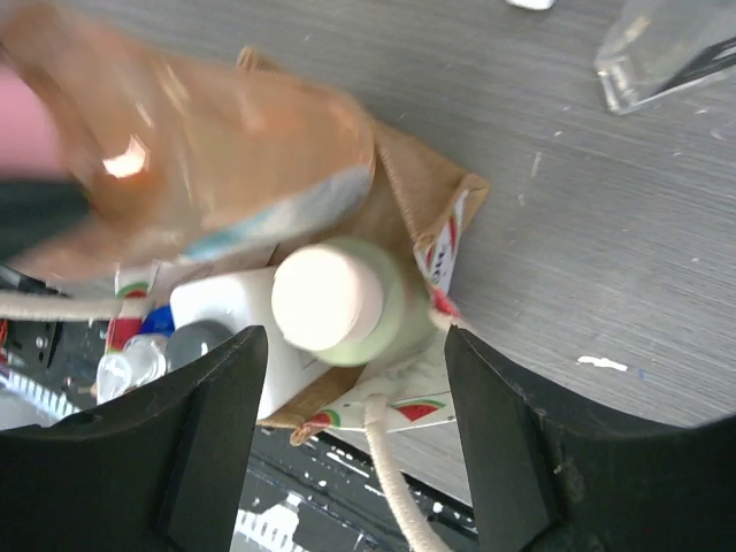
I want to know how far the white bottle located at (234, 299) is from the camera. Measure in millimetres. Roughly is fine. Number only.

218

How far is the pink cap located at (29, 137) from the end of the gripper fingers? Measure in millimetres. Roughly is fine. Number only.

101

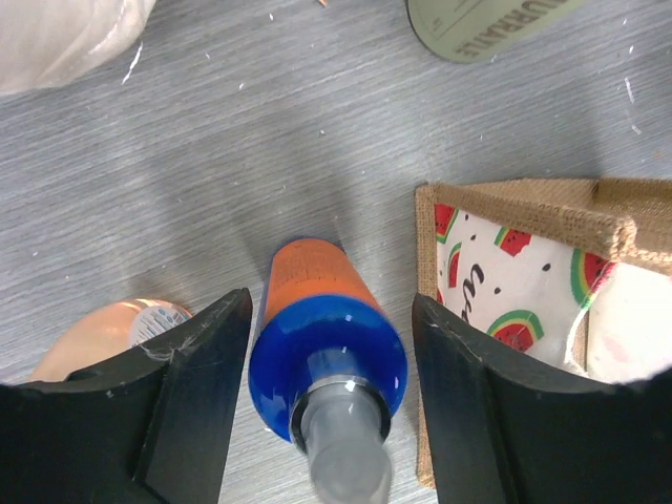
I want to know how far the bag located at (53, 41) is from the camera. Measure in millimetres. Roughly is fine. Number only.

132

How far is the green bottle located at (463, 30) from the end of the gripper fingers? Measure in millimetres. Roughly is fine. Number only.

158

